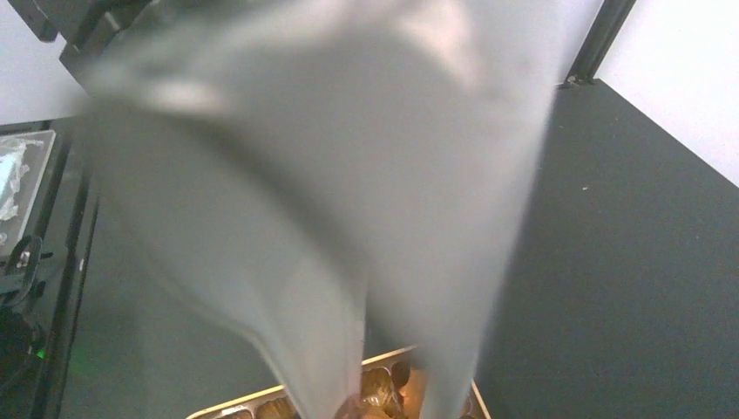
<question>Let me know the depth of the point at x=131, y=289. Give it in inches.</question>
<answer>Somewhere near 12.7 in.</answer>
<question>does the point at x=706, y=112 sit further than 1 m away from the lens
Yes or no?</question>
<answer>no</answer>
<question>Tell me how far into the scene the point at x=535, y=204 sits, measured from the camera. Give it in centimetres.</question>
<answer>It's 41.4 cm away.</answer>
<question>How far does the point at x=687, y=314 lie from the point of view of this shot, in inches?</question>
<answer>13.2 in from the camera.</answer>
